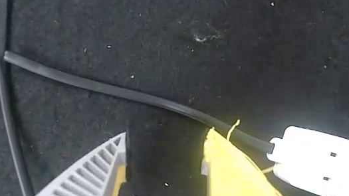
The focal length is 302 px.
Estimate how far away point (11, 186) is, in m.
0.138
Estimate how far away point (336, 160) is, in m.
0.142
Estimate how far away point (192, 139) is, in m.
0.150
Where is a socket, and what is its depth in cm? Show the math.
Position in the image: (326, 167)
Edge pixels: (317, 194), (333, 135)
Size in pixels = √((333 - 317)² + (194 - 135)²) = 61 px
Real size ≈ 2.9 cm
Distance from the camera = focal length × real size / size in pixels = 302 × 2.9 / 61 = 14.4 cm
